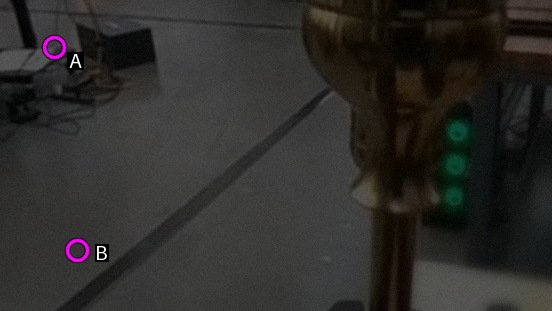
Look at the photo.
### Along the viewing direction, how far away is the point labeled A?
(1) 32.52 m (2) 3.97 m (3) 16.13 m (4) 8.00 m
2

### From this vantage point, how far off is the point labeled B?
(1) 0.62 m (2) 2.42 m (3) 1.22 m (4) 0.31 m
2

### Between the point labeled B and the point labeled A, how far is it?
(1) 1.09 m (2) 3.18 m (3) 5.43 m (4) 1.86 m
4

